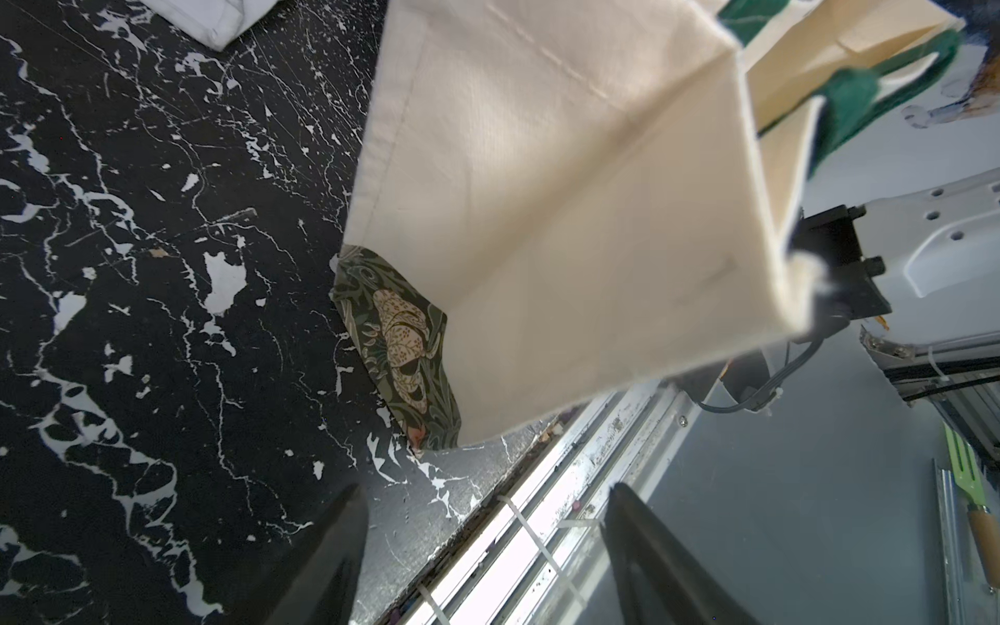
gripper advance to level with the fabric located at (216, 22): 28 centimetres
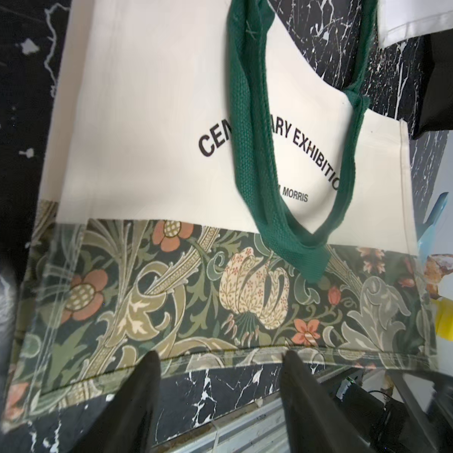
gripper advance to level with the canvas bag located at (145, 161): 8 centimetres
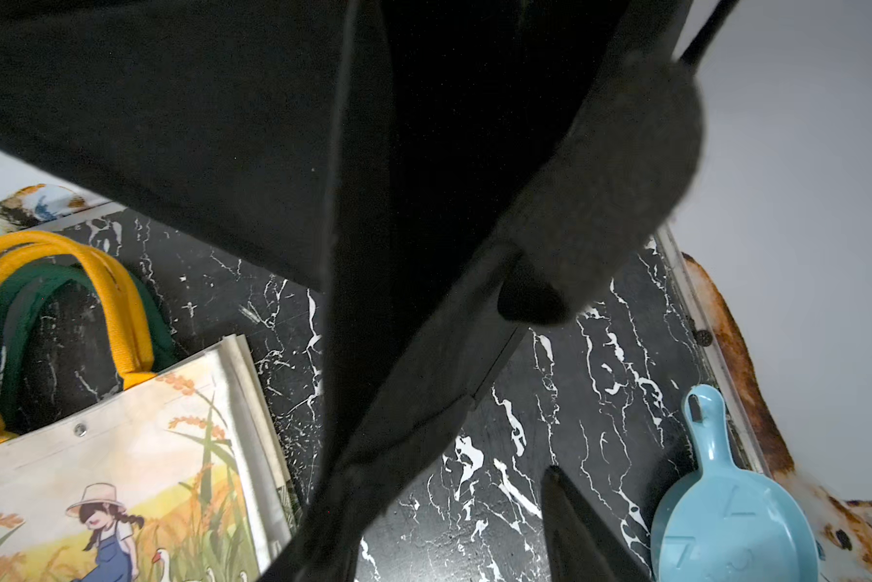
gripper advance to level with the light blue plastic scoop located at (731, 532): 12 centimetres
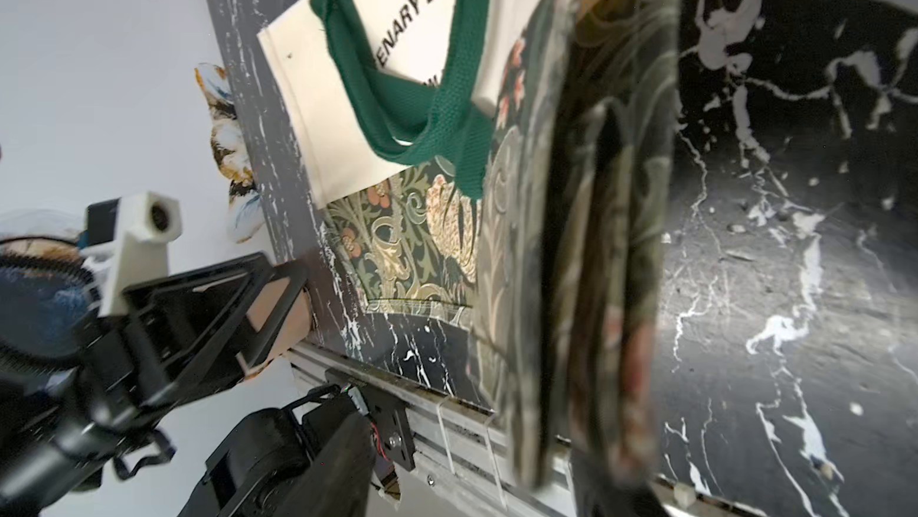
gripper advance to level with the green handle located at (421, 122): 19 centimetres
